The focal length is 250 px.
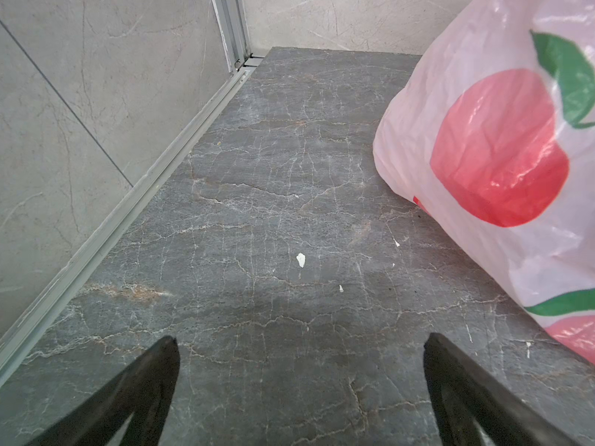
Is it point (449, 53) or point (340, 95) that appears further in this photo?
point (340, 95)

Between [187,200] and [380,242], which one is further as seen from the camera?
[187,200]

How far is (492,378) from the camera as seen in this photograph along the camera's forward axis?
0.224 feet

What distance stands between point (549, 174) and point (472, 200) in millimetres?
30

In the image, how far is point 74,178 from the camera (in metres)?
0.245

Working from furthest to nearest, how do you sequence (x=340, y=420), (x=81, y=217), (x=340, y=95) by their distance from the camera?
(x=340, y=95) → (x=81, y=217) → (x=340, y=420)

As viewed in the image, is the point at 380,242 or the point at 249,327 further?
the point at 380,242

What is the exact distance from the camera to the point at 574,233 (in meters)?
0.092

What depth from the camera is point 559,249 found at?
0.322 ft

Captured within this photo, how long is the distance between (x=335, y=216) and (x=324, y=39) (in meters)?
0.303

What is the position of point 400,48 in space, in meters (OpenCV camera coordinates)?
(0.146, -0.231, 0.345)

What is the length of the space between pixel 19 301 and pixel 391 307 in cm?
30.8

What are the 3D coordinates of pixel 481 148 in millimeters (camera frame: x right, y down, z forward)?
(81, -31, 107)

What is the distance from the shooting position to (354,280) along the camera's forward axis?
0.550 ft

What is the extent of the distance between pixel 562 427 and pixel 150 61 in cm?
43.9

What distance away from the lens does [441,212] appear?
5.73 inches

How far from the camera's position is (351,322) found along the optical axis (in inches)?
6.03

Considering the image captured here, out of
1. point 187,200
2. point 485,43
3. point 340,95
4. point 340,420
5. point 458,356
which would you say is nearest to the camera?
point 458,356

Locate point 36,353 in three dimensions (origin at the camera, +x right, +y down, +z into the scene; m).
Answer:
(-0.166, 0.078, 0.162)

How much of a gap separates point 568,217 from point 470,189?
0.034 meters

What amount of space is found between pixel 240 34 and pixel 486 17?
0.392 meters

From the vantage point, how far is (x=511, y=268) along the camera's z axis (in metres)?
0.117

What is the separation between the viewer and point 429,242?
0.178 meters
